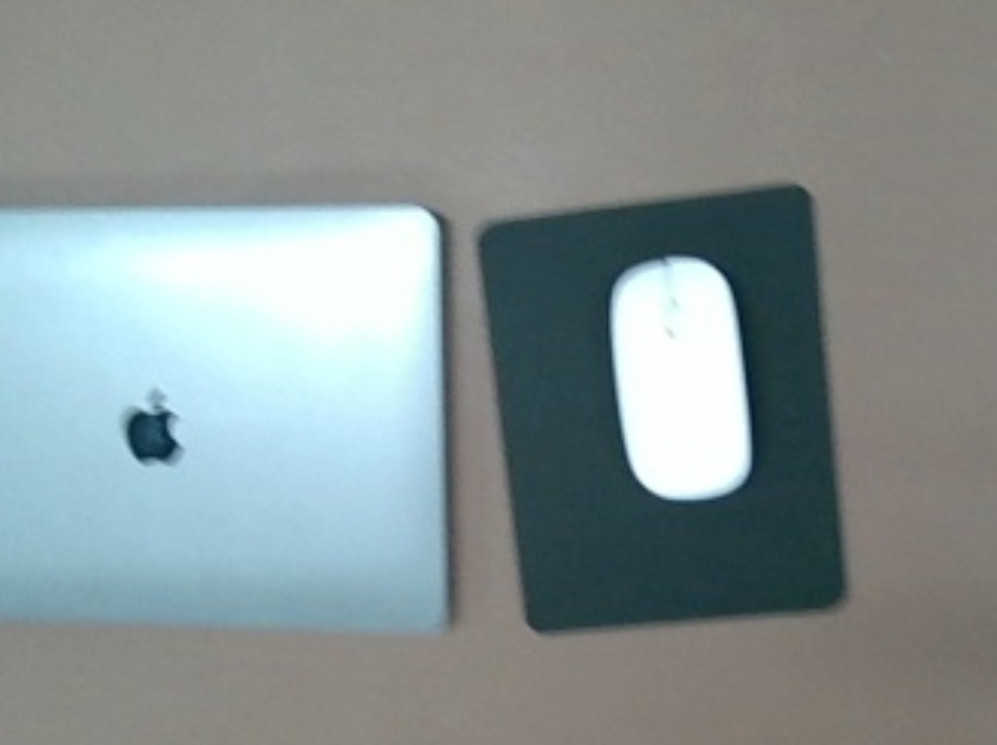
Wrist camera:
When it comes to actual width, the wider of the laptop and the mouse is the laptop.
As the camera sees it, getting the laptop at x=146, y=413 to the mouse at x=674, y=307 takes a move of 26.7 cm right, 4.7 cm up and 4.1 cm back.
